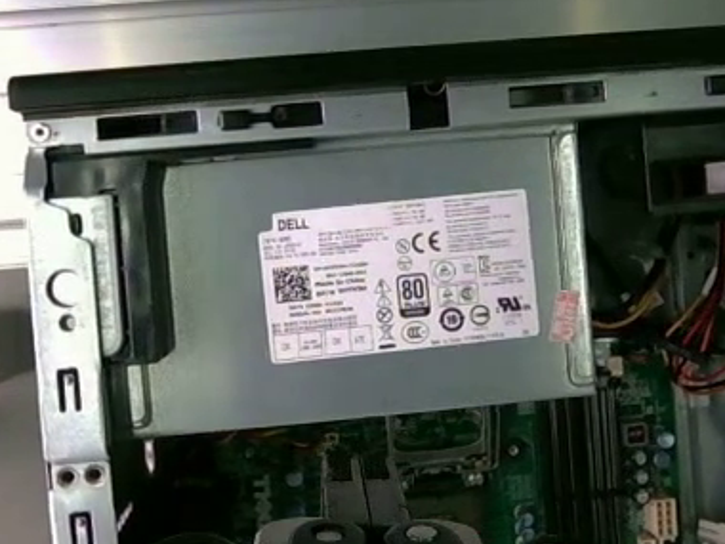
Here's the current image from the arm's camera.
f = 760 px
how far is the spot at pixel (704, 422) from the spot at pixel (145, 149) in real life 12.6 inches
how far is the spot at pixel (479, 180) from the spot at pixel (134, 428) in real life 4.7 inches
how far is the spot at pixel (2, 451) from the spot at pixel (25, 69) in real life 7.3 inches
How far off is the spot at pixel (145, 149) from whoever took this picture? 7.9 inches
How far does the spot at pixel (140, 119) lie from the point of view of this shot? 7.8 inches
